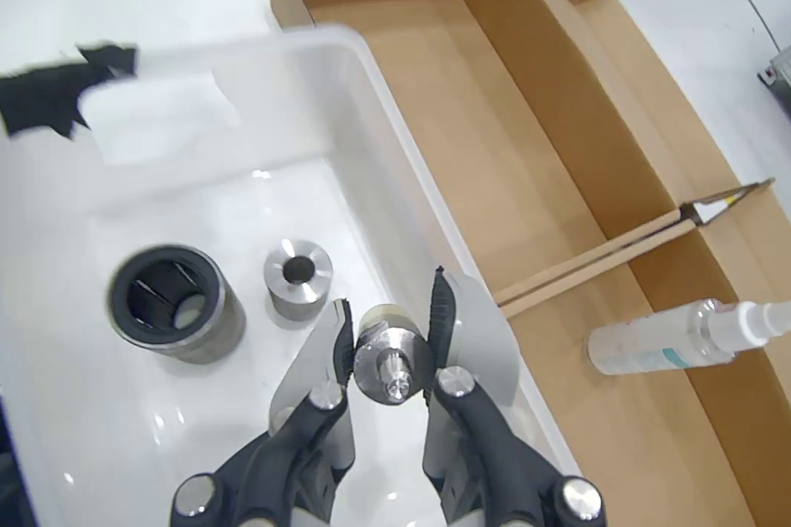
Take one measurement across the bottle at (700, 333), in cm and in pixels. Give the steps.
Real size ≈ 3.9 cm
Endpoints: (696, 301), (704, 365)
Apparent size = √((704 - 696)² + (365 - 301)²) = 64 px
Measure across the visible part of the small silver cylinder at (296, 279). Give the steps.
Real size ≈ 3.6 cm
Endpoints: (264, 279), (331, 279)
Apparent size = 331 - 264 = 67 px
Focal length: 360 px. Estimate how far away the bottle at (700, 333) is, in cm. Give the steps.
Distance from the camera = focal length × real size / apparent size = 360 × 3.9 / 64 = 21.9 cm
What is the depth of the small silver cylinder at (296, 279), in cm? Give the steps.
Distance from the camera = focal length × real size / apparent size = 360 × 3.6 / 67 = 19.3 cm
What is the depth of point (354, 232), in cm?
27.1
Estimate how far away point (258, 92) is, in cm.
20.1
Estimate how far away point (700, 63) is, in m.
1.81
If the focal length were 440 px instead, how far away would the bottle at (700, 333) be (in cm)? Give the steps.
Distance from the camera = focal length × real size / apparent size = 440 × 3.9 / 64 = 26.8 cm
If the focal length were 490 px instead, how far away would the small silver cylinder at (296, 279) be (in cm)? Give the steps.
Distance from the camera = focal length × real size / apparent size = 490 × 3.6 / 67 = 26.3 cm
